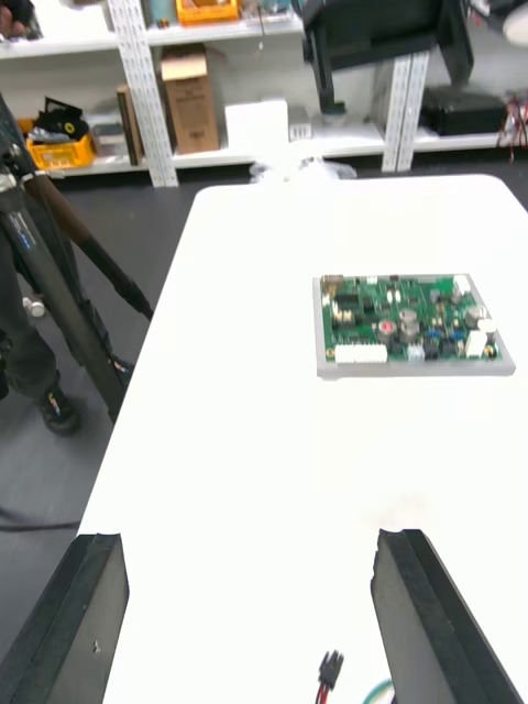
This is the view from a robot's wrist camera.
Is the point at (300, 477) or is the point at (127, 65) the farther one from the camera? the point at (127, 65)
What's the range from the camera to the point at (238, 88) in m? 2.647 m
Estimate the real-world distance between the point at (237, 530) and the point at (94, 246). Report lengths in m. 0.768 m
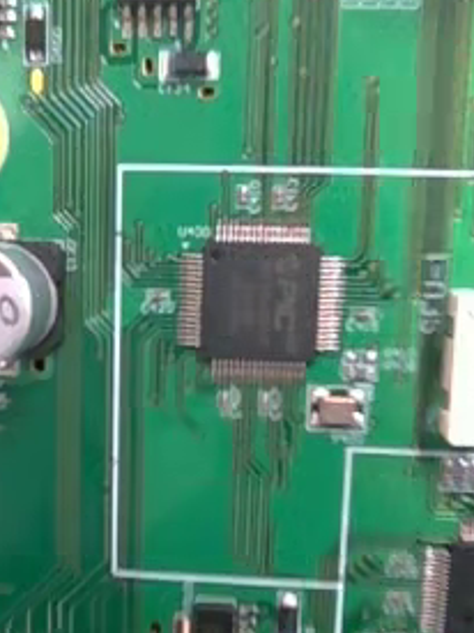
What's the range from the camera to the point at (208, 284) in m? 0.078 m
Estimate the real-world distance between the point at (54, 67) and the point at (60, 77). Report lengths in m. 0.001 m
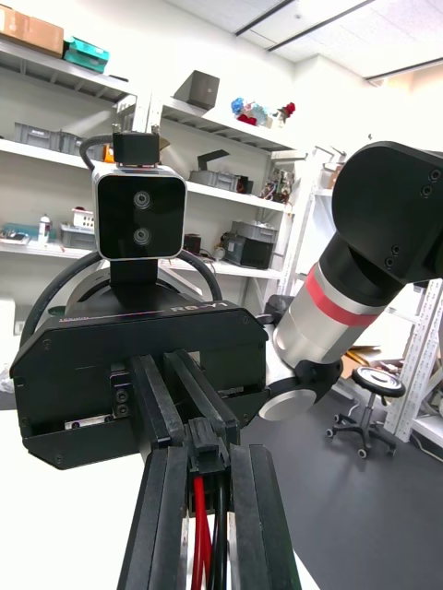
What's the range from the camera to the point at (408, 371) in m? 2.886 m
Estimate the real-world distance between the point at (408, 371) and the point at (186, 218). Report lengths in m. 2.200 m
